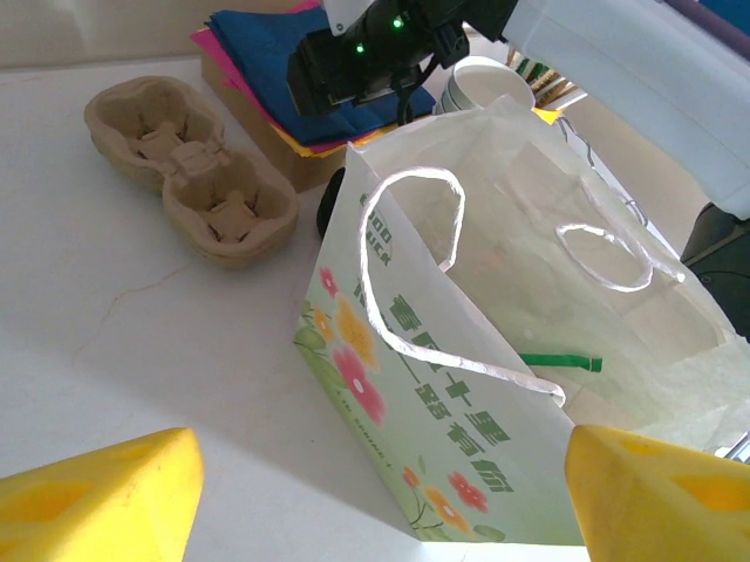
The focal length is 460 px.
Mirror this picture across its vertical midline: is the takeout coffee @ (488, 81) now left or right of centre?
Options: right | left
left
If horizontal pixel positions are counted from the image's left edge, is the takeout coffee @ (488, 81)'s value larger or smaller than the gripper's?
Options: smaller | larger
larger
